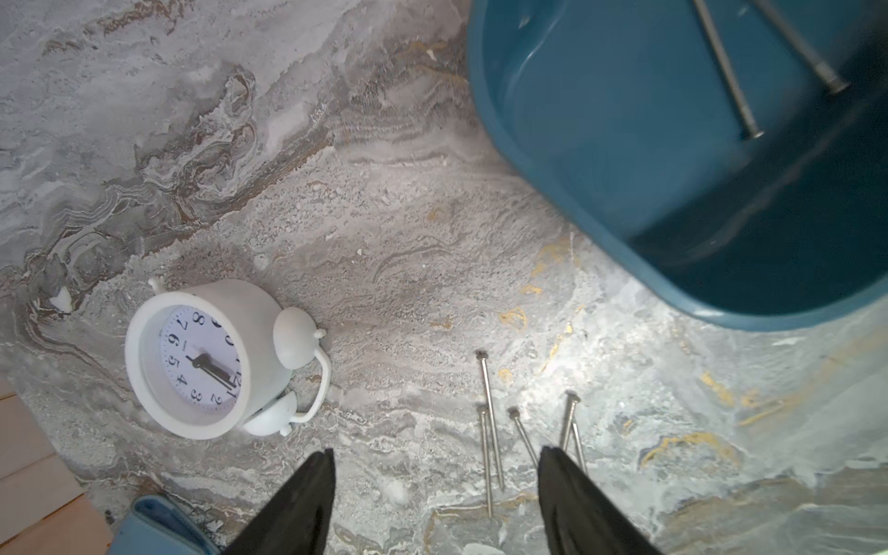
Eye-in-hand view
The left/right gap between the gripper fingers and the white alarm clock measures 13.4 cm left.
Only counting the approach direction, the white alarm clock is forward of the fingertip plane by 8.9 cm.
